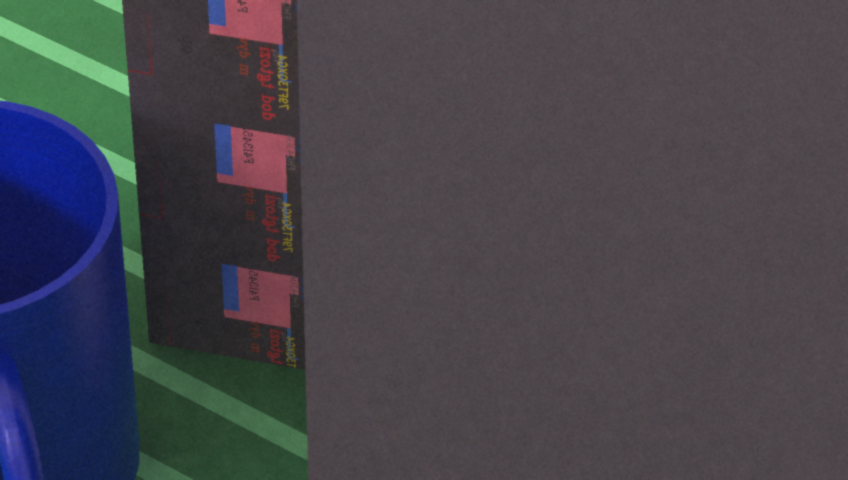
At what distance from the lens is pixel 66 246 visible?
0.799 meters

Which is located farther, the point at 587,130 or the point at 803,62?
the point at 587,130

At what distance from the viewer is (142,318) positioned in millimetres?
855

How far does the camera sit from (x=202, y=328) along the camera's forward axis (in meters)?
0.837

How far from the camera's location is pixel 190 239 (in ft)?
2.664

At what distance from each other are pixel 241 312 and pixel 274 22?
113mm

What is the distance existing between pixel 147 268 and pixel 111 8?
6.35 inches

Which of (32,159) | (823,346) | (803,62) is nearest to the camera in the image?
(803,62)

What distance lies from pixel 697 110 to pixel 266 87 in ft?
1.012

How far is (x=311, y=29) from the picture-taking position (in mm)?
521

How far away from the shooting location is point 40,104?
3.029 feet

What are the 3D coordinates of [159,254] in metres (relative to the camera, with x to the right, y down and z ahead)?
(-0.076, 0.004, 0.819)

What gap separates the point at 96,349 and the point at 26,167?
0.064 m

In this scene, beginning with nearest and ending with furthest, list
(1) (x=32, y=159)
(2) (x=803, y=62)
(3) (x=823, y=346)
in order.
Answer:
(2) (x=803, y=62)
(3) (x=823, y=346)
(1) (x=32, y=159)

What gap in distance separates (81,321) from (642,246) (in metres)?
0.272

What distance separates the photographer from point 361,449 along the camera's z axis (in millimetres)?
592

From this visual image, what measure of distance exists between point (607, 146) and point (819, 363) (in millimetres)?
52

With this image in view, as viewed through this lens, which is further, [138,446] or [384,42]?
[138,446]

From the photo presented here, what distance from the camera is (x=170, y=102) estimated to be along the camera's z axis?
77.6 centimetres

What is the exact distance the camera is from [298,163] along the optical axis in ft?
2.565

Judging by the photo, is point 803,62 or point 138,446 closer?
point 803,62

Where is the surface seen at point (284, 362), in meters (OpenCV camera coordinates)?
(-0.041, 0.036, 0.839)

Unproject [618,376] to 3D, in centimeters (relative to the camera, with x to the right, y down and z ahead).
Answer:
(3.6, 2.5, 52.4)
